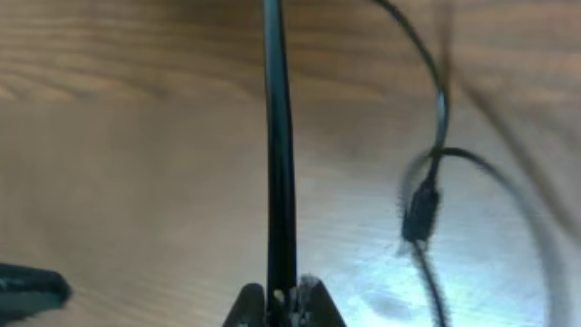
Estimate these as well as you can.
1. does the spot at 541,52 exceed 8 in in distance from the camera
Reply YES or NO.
YES
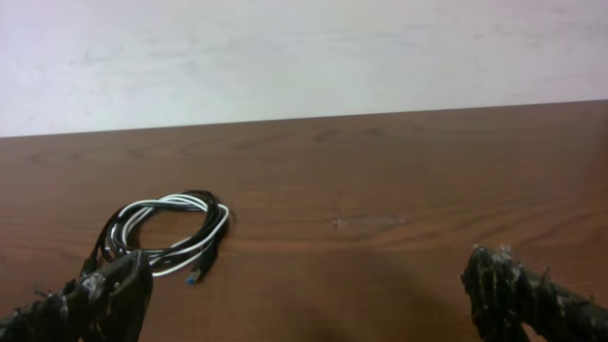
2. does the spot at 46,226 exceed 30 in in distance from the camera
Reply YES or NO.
NO
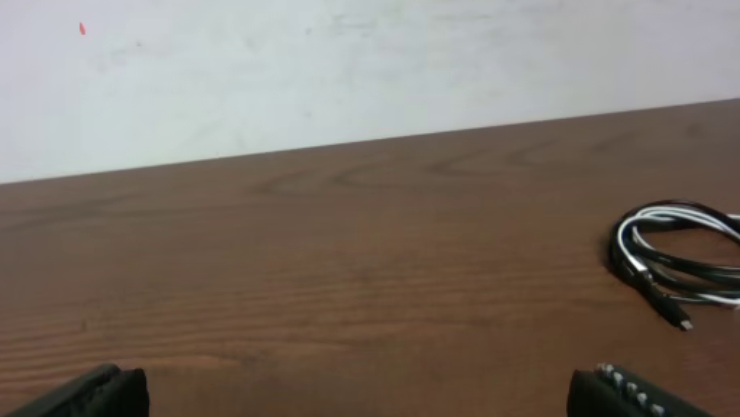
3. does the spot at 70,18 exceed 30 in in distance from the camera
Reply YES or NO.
NO
